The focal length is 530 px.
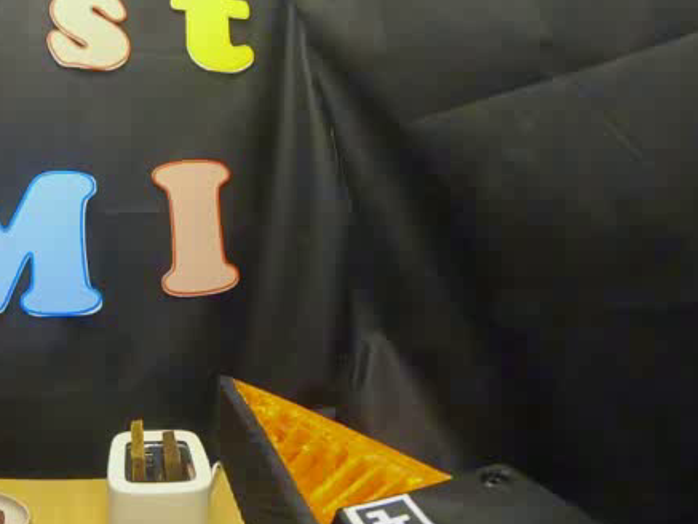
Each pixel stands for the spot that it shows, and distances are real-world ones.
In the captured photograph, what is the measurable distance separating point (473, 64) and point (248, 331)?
2.500 feet

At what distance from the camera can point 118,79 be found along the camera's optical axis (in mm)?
960

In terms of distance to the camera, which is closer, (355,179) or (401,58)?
(401,58)

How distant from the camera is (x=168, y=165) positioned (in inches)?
39.98

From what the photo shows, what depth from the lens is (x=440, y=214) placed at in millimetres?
973

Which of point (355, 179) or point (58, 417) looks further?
point (355, 179)

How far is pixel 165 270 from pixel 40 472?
0.55 metres

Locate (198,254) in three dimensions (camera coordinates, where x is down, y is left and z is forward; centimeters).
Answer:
(-1.7, 31.4, 104.0)

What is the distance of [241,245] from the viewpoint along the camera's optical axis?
1110 mm

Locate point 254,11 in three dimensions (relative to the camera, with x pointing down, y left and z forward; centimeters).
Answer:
(-75.0, 20.3, 121.4)

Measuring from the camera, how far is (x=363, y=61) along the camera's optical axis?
1087mm

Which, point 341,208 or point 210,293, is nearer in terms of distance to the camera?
point 210,293

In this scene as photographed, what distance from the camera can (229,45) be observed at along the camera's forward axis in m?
1.15

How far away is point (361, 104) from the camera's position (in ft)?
3.64

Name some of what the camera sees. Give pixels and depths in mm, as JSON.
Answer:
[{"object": "white holder", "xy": [160, 497], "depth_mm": 501}]

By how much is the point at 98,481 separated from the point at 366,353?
0.61 m

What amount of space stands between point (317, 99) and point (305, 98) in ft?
0.10

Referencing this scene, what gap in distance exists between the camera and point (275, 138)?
117.9 cm
